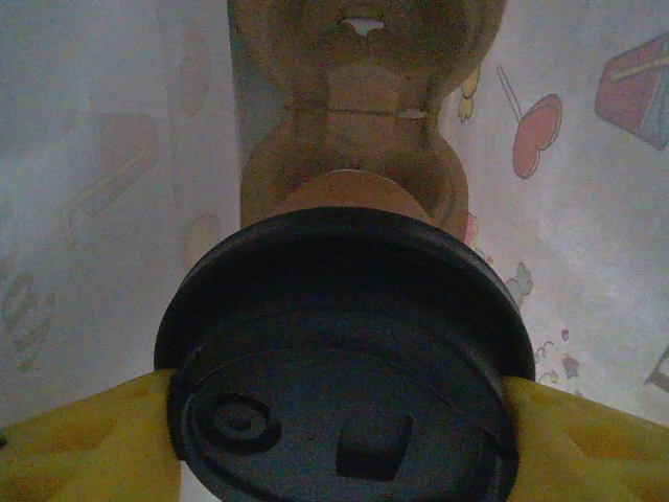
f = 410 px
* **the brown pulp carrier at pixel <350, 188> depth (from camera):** 13.3 centimeters
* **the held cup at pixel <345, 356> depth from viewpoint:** 6.7 centimeters
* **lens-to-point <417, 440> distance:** 7.6 centimeters
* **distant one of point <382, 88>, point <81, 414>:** point <382, 88>
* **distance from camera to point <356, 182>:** 14.1 centimeters
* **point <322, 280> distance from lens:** 7.2 centimeters
